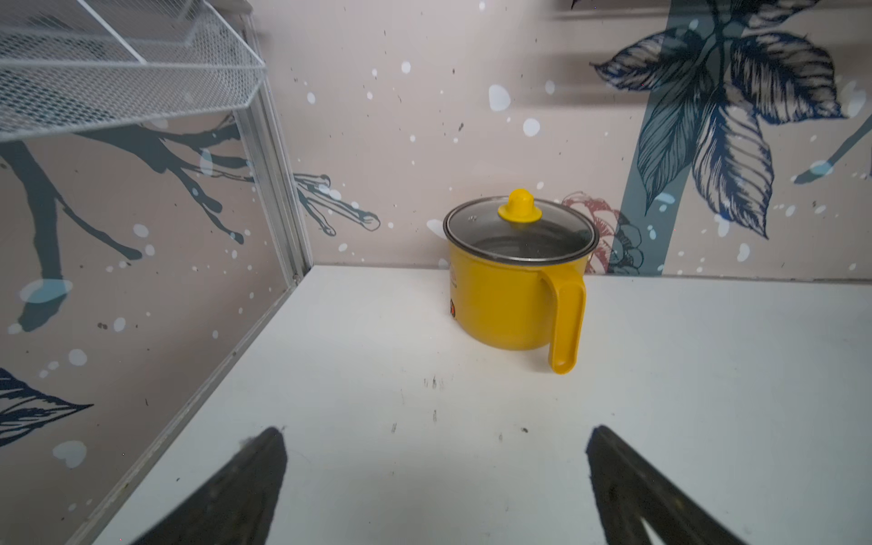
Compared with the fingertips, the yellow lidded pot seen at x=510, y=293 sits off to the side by 0.077 meters right.
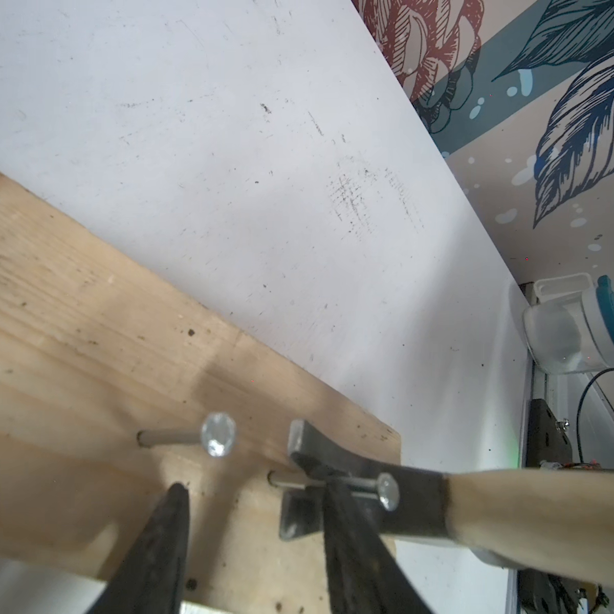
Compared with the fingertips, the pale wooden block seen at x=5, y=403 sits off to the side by 0.061 meters left.
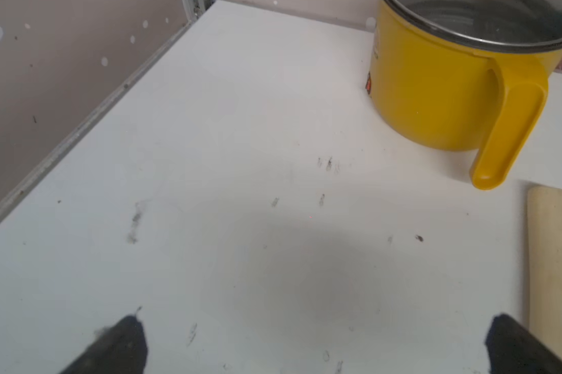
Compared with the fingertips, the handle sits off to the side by 0.168 meters right.
